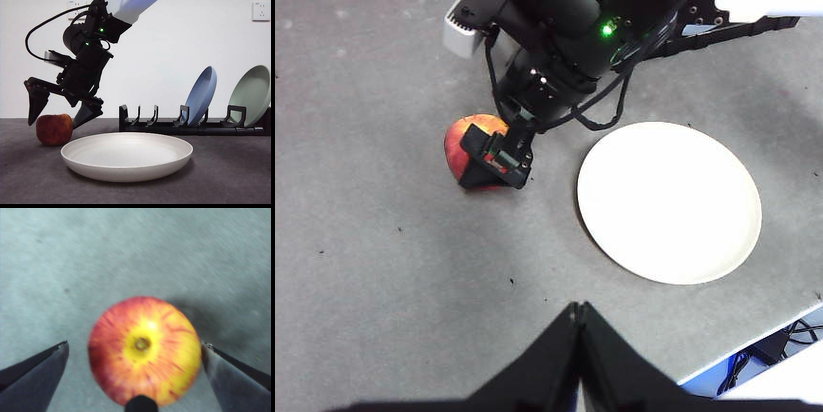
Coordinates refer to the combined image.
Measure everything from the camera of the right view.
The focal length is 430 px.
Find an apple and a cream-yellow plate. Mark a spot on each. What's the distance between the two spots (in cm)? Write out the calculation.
Apple: pixel (455, 150), depth ≈ 42.0 cm
Cream-yellow plate: pixel (669, 202), depth ≈ 48.7 cm
Offset in the image plane ≈ 22.8 cm
Depth offset = 48.7 - 42.0 = 6.7 cm
Straight-line distance = √(offset in the image plane² + depth offset²) = √(22.8² + 6.7²) = 23.8 cm
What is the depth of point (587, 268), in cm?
44.3
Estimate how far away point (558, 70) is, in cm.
34.5
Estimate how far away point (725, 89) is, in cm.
58.5
